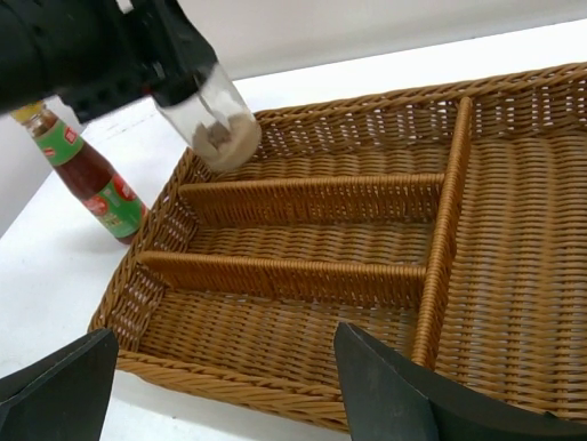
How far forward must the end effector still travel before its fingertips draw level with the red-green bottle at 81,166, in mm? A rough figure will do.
300
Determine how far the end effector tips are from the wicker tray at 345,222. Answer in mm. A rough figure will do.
280
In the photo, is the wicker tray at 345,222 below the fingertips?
no
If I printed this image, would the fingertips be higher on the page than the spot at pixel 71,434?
yes
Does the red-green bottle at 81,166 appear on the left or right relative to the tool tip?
left
